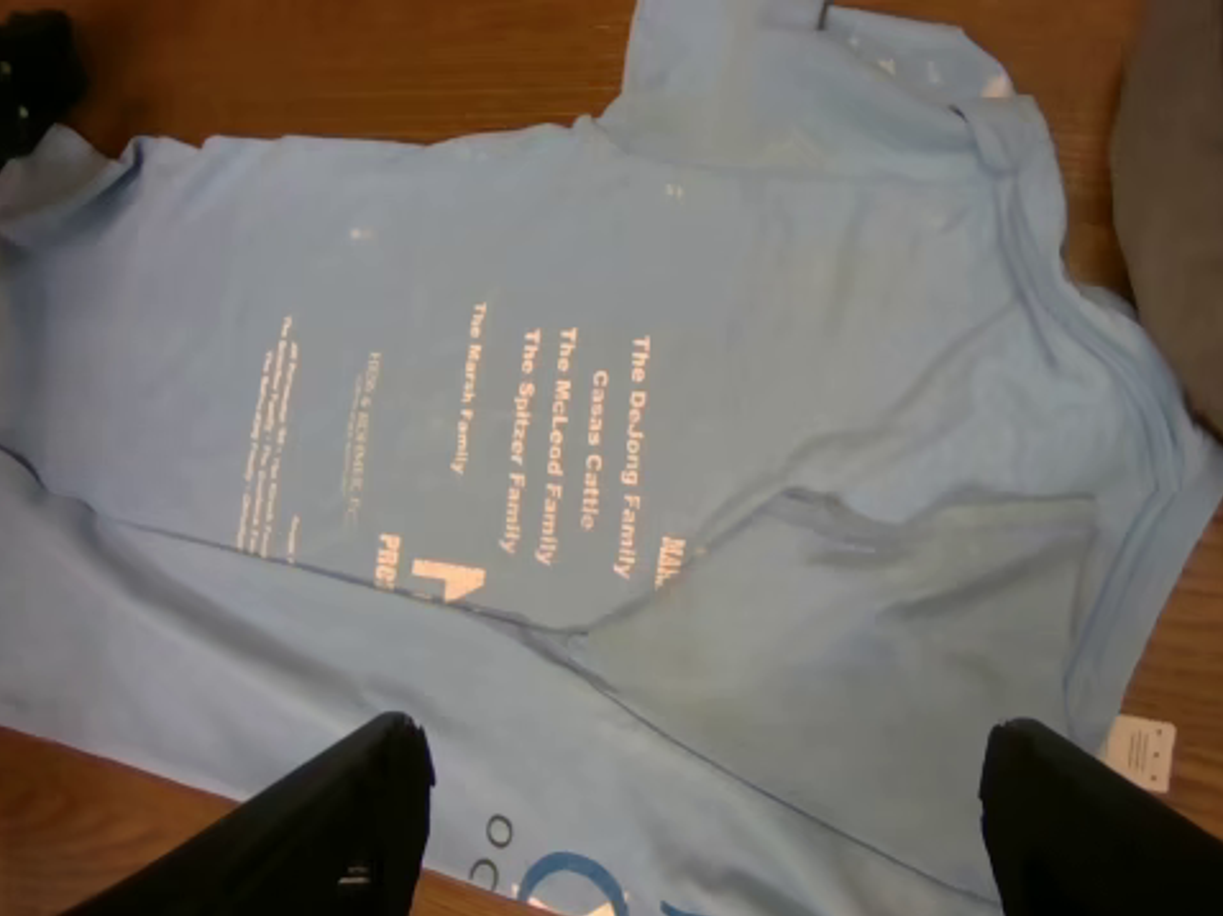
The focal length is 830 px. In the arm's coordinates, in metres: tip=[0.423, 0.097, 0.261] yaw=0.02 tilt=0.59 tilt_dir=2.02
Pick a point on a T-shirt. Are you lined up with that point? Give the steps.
T-shirt: at (617, 438)
Spot straight below the gripper: (874, 602)
Gap right in the picture ≈ -0.119 m
Gap up in the picture ≈ 0.073 m
Picture right, in the arm's axes = (cos(yaw), sin(yaw)) = (cos(0.02), sin(0.02)) = (1.000, 0.020)
Picture up, in the arm's axes = (-sin(yaw), cos(yaw)) = (-0.020, 1.000)
Move = gap right * picture right + gap up * picture up = -0.119 * (1.000, 0.020) + 0.073 * (-0.020, 1.000) = (-0.120, 0.071) m
Goal = tip + move = (0.423, 0.097) + (-0.120, 0.071) = (0.303, 0.168) m
Distance to move = sqrt((-0.120)^2 + 0.071^2) = 0.139 m
Lined up (within 0.02 m)? 0.139 >= 0.02, so no
